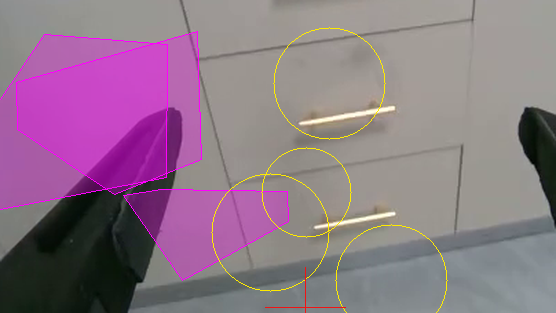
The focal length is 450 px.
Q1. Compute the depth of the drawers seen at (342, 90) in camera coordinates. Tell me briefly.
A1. About 26.9 inches from the camera.

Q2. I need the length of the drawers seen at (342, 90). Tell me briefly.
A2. About 15.4 inches, I think.

